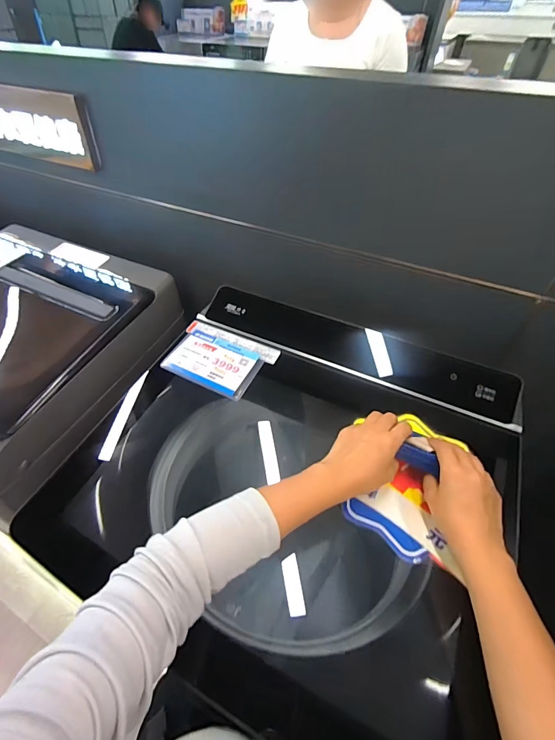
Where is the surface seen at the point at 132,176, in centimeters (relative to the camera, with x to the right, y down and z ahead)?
(-35.8, -47.1, 85.4)

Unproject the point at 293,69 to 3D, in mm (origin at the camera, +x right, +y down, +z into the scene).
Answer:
(43, -960, 1168)

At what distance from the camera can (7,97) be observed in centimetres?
76.0

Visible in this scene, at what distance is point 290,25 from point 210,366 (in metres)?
1.346

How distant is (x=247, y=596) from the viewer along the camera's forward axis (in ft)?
2.933

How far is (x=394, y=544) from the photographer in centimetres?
46.8

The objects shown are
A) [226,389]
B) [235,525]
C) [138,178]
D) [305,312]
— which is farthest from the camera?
[138,178]

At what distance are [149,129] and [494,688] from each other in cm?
107.7

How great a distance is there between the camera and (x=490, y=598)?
38.9 centimetres

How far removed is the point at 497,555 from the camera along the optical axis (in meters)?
0.412

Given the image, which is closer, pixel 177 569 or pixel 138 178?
pixel 177 569

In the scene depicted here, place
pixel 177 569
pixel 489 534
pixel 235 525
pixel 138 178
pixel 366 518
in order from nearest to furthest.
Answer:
pixel 177 569
pixel 235 525
pixel 489 534
pixel 366 518
pixel 138 178

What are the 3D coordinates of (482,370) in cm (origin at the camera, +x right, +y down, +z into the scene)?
(31.3, 0.0, 61.4)

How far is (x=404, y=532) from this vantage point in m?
0.474

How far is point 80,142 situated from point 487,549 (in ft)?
3.402

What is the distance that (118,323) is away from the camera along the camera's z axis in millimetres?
718

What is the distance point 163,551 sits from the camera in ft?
1.123

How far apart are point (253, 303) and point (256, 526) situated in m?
0.441

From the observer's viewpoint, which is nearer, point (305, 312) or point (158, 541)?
point (158, 541)

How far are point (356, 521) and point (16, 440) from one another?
1.754 feet

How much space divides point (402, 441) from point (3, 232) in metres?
1.095

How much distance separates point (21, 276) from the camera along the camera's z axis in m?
0.826

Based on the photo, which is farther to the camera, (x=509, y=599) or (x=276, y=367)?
(x=276, y=367)
